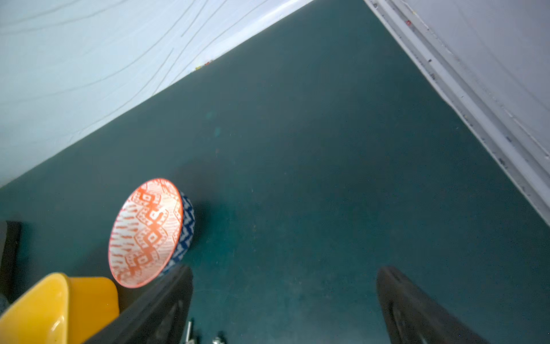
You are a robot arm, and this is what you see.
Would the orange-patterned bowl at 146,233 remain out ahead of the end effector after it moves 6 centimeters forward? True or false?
True
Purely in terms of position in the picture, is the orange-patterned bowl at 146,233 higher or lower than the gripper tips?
Higher
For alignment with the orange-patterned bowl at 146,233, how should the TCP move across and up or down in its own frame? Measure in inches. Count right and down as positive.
-7.6, 4.5
